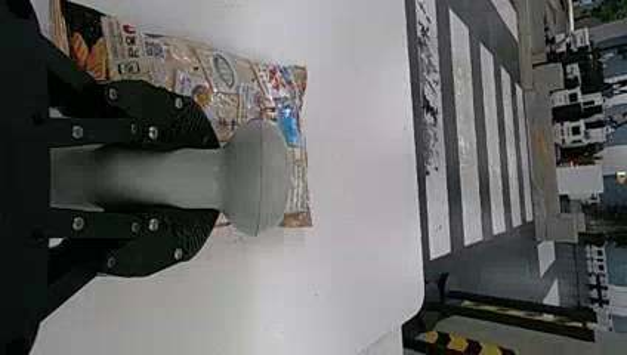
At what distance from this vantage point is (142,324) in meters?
0.24

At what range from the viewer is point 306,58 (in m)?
0.40

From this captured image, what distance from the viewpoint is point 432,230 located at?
238.8 centimetres

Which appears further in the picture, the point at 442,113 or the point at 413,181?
the point at 442,113

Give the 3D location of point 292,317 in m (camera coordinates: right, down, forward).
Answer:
(-0.029, 0.153, 0.346)

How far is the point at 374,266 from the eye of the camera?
468 millimetres

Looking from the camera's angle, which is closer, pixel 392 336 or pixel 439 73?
pixel 392 336

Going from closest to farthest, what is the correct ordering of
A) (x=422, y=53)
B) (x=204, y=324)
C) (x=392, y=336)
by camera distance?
(x=204, y=324), (x=392, y=336), (x=422, y=53)

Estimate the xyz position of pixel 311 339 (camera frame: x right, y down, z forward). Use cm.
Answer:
(-0.8, 18.7, 36.5)

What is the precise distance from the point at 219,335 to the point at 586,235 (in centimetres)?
1436.7

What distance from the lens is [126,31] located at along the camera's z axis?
216 mm

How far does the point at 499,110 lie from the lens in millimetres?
4173

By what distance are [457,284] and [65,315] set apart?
292.1 cm

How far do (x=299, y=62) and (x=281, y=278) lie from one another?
0.25m

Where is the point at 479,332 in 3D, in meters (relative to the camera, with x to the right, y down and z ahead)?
(1.084, 1.050, 2.143)

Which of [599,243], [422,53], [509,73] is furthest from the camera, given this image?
[599,243]

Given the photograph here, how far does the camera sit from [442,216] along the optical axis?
8.406 ft

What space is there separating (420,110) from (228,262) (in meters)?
2.33

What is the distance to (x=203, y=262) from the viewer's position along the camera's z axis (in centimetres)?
27.9

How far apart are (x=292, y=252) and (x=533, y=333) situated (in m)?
2.43

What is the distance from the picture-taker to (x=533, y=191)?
17.943 feet

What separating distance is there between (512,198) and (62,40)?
498.5 centimetres
